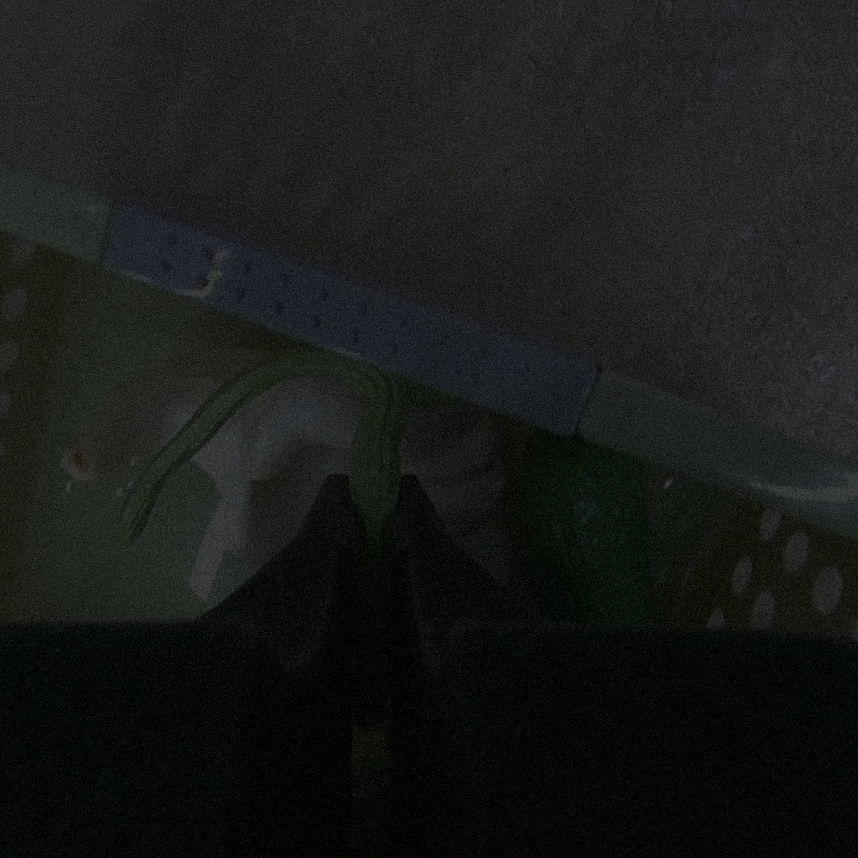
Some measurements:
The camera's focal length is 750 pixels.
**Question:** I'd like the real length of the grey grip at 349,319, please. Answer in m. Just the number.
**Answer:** 0.077

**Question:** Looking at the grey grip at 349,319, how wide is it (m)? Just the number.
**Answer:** 0.011

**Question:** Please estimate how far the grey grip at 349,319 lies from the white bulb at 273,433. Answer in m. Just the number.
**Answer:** 0.056

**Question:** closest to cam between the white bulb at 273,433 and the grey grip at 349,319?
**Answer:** grey grip

